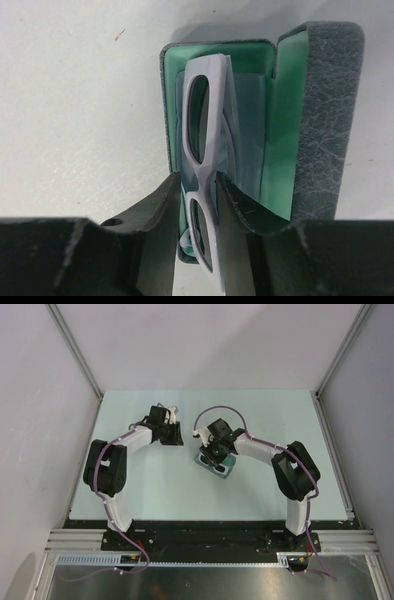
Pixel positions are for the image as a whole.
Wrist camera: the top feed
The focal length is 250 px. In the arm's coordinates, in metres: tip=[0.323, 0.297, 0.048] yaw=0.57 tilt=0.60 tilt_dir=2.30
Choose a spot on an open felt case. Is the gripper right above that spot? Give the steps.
Open felt case: at (326, 123)
Spot straight below the gripper: (199, 174)
Offset right in the image ≈ 0.050 m
Offset up in the image ≈ 0.043 m
Image right, in the arm's axes = (cos(yaw), sin(yaw)) = (cos(0.57), sin(0.57)) = (0.842, 0.540)
Image up, in the arm's axes = (-sin(yaw), cos(yaw)) = (-0.540, 0.842)
Move = offset right · image right + offset up · image up = 0.050 · (0.842, 0.540) + 0.043 · (-0.540, 0.842) = (0.019, 0.063) m
Goal = tip + move = (0.323, 0.297) + (0.019, 0.063) = (0.342, 0.360) m
Distance to move = √(0.019² + 0.063²) = 0.066 m
Lined up (within 0.02 m)? 0.066 ≥ 0.02, so no
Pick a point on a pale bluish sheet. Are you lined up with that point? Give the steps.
Pale bluish sheet: at (246, 117)
Spot straight below the gripper: (199, 174)
Offset right in the image ≈ 0.028 m
Offset up in the image ≈ 0.033 m
Image right, in the arm's axes = (cos(yaw), sin(yaw)) = (cos(0.57), sin(0.57)) = (0.842, 0.540)
Image up, in the arm's axes = (-sin(yaw), cos(yaw)) = (-0.540, 0.842)
Move = offset right · image right + offset up · image up = 0.028 · (0.842, 0.540) + 0.033 · (-0.540, 0.842) = (0.006, 0.043) m
Goal = tip + move = (0.323, 0.297) + (0.006, 0.043) = (0.329, 0.340) m
Distance to move = √(0.006² + 0.043²) = 0.043 m
Lined up (within 0.02 m)? 0.043 ≥ 0.02, so no
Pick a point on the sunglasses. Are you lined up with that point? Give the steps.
Sunglasses: at (200, 120)
Spot straight below the gripper: (199, 174)
Offset right in the image ≈ 0.000 m
Offset up in the image ≈ 0.032 m
Image right, in the arm's axes = (cos(yaw), sin(yaw)) = (cos(0.57), sin(0.57)) = (0.842, 0.540)
Image up, in the arm's axes = (-sin(yaw), cos(yaw)) = (-0.540, 0.842)
Move = offset right · image right + offset up · image up = 0.000 · (0.842, 0.540) + 0.032 · (-0.540, 0.842) = (-0.017, 0.027) m
Goal = tip + move = (0.323, 0.297) + (-0.017, 0.027) = (0.306, 0.324) m
Distance to move = √((-0.017)² + 0.027²) = 0.032 m
Lined up (within 0.02 m)? 0.032 ≥ 0.02, so no
